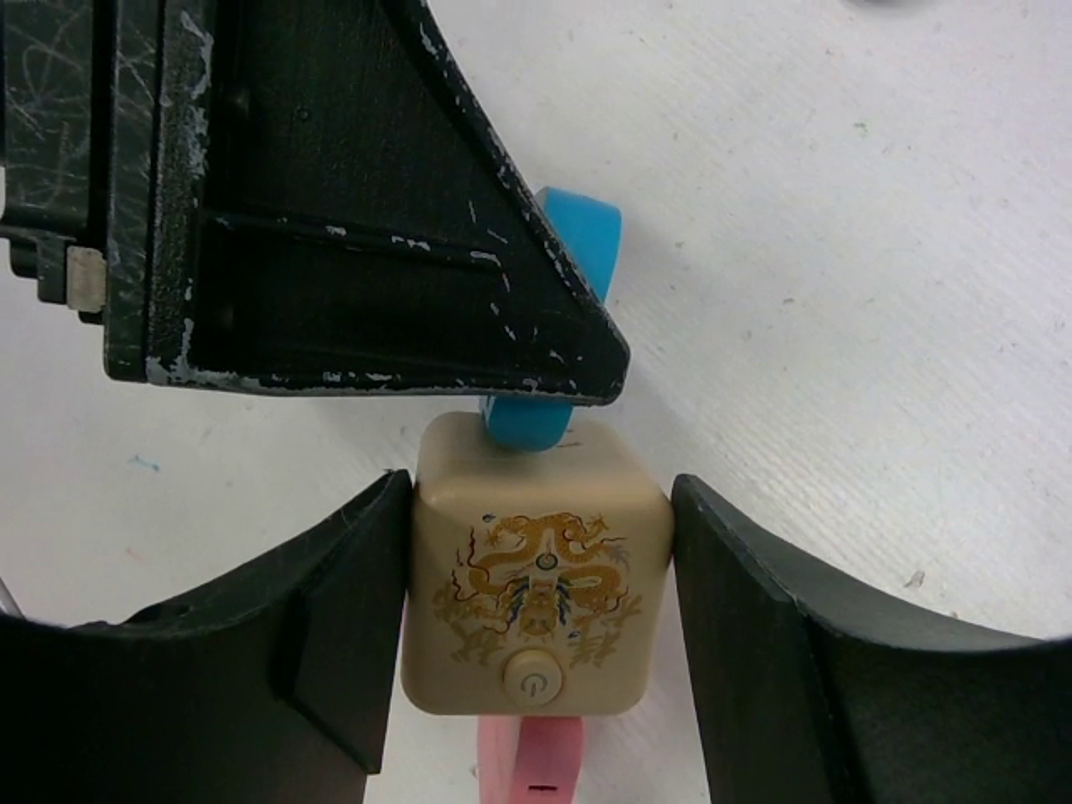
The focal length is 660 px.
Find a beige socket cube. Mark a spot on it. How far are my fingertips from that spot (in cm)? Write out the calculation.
Where the fingertips would meet: pixel (543, 491), depth ≈ 14.9 cm
Beige socket cube: pixel (541, 553), depth ≈ 13.1 cm
Ahead = object depth - fingertip depth = 13.1 - 14.9 = -1.8 cm
Right of the fingertips ≈ 0.0 cm
Down from the fingertips ≈ 1.0 cm
Distance = √(ahead² + right² + down²) = √((-1.8)² + 0.0² + 1.0²) = 2.1 cm
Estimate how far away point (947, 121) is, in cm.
23.2
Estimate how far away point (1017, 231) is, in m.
0.22
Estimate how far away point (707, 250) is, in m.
0.24
